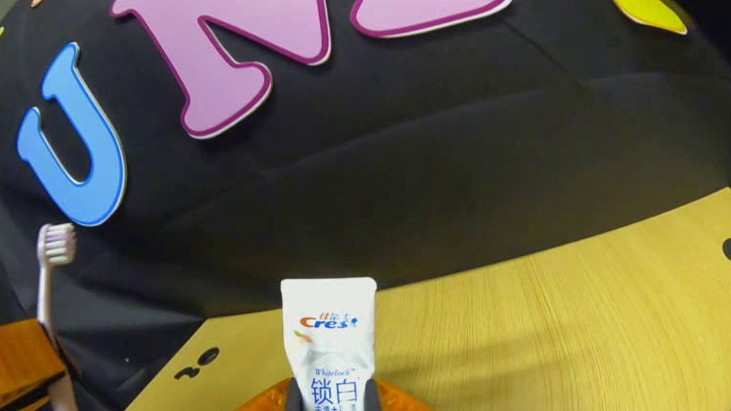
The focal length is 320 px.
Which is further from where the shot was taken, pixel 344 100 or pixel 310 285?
pixel 344 100

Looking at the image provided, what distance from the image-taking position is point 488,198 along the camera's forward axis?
322 millimetres

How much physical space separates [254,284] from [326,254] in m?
0.151

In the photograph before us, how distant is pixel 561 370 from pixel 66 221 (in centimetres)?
79.9

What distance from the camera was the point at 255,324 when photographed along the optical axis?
46.9 cm

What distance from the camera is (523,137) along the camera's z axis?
27.9 centimetres

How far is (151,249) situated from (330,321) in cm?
43.7

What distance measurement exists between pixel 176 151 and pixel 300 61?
194 millimetres

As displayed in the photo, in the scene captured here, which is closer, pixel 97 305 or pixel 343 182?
pixel 343 182

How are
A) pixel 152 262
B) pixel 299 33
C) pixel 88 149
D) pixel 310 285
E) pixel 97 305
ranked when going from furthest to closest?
pixel 97 305 > pixel 152 262 > pixel 88 149 > pixel 299 33 > pixel 310 285

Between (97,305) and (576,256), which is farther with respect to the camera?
(97,305)

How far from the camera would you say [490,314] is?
0.945 feet

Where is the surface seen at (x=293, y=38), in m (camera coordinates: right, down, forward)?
(-0.062, -0.185, 0.251)

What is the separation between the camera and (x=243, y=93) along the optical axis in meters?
0.283

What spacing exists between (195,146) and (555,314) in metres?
0.441

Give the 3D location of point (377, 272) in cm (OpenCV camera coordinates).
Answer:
(1.6, 10.1, 40.1)

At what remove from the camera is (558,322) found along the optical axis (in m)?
0.233

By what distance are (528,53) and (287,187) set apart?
0.307 metres

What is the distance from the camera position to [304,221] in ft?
1.197

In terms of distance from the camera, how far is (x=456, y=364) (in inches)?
9.58

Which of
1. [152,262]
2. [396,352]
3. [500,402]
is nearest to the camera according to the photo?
[500,402]

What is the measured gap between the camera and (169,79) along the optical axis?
0.896 feet

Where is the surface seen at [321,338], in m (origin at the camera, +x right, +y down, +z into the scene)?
(-0.019, 0.066, 0.123)
